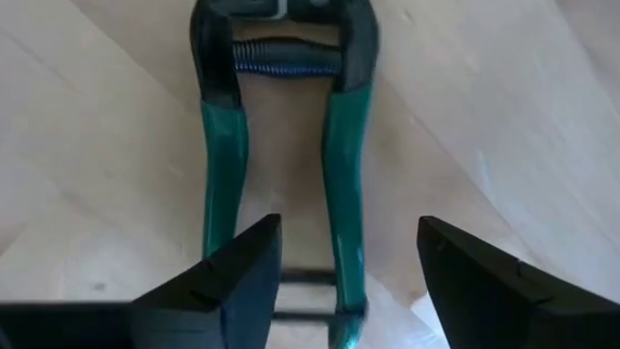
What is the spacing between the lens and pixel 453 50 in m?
0.091

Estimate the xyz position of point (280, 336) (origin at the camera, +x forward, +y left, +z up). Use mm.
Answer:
(128, 11, -59)

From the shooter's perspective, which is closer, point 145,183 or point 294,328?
point 145,183

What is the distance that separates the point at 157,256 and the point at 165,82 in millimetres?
56

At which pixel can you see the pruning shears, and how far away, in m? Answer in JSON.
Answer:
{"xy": [346, 152], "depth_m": 0.099}

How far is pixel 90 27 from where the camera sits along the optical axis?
0.090m

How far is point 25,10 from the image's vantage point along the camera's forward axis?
8.8 centimetres

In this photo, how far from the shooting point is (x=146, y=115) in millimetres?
98

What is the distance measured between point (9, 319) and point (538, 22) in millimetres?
117

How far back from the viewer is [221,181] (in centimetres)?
10.0

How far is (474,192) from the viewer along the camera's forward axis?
0.351 feet

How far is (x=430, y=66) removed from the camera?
93mm

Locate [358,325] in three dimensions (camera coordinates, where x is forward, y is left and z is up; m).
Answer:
(0.114, -0.016, -0.049)

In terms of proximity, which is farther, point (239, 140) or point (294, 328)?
point (294, 328)

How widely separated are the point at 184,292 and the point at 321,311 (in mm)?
73

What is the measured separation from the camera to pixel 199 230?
0.112 m

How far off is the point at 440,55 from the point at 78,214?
11.6 cm
